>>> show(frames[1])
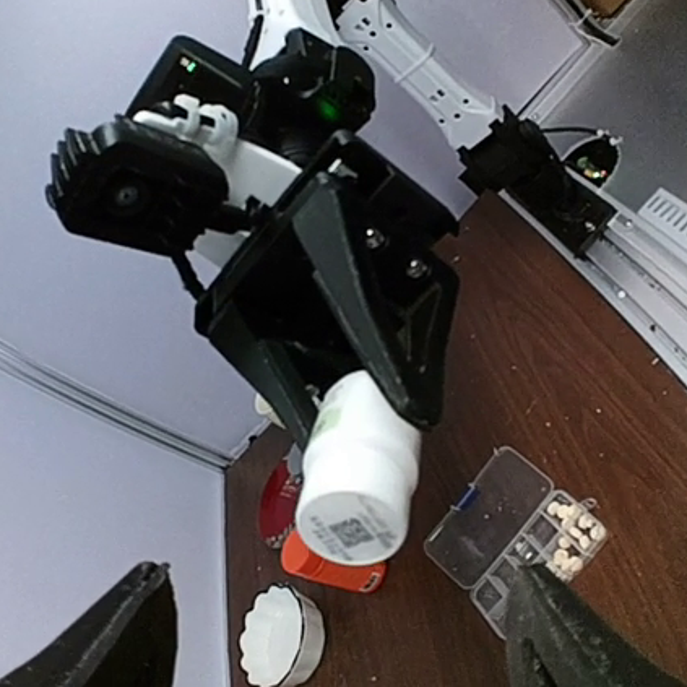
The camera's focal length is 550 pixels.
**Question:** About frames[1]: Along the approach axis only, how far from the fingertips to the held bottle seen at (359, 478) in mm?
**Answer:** About 29 mm.

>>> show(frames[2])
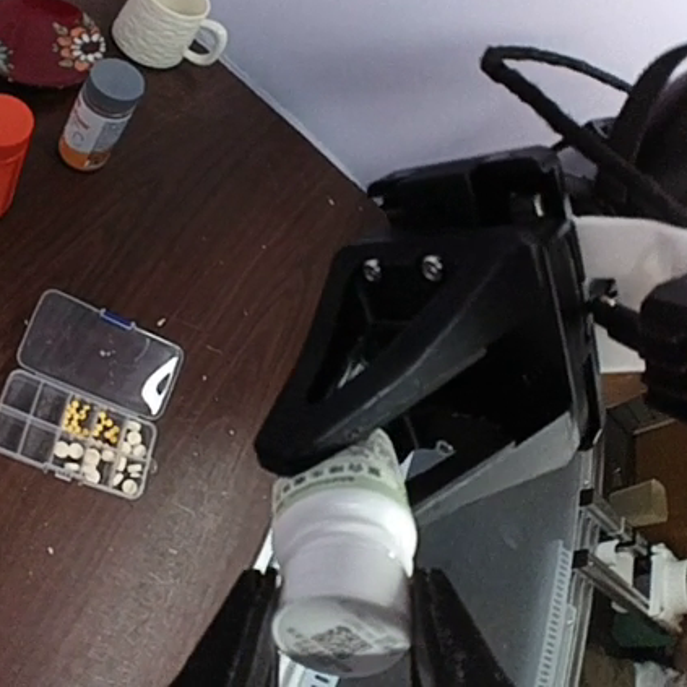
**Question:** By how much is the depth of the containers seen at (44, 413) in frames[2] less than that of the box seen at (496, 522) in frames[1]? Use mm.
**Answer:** 85 mm.

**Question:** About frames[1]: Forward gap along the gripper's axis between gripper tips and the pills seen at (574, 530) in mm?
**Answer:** About 230 mm.

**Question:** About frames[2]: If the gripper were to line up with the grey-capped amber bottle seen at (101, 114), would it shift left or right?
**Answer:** Left.

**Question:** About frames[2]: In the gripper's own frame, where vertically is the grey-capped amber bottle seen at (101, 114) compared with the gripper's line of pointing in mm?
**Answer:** Up 70 mm.

